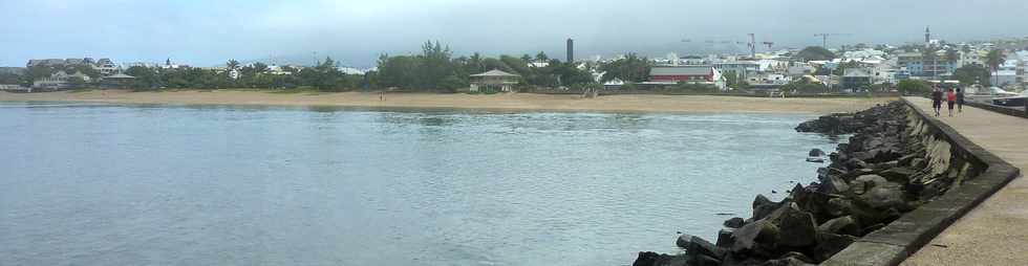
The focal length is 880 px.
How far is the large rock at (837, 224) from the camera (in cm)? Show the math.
Edges: (817, 227), (862, 229)
True span ≈ 41.4 cm
Span in the image = √((862 − 817)² + (229 − 227)²) = 45 px
Distance = focal length × true span / span in the image = 880 × 41.4 / 45 = 809.6 cm
